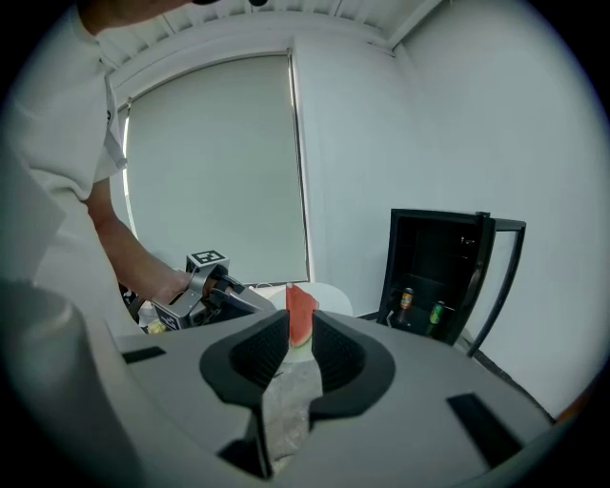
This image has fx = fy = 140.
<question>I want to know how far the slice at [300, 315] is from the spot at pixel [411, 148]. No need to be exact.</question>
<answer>143 centimetres</answer>
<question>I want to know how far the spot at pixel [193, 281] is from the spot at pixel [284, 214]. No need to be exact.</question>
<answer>92 centimetres</answer>
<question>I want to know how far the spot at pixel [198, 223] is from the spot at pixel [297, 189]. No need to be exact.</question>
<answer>82 centimetres</answer>
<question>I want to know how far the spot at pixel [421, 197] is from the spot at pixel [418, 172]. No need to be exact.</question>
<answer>21 centimetres</answer>
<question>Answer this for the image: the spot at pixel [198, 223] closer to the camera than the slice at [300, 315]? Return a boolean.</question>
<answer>False</answer>
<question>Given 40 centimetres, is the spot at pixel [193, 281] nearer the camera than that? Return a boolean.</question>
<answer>True</answer>
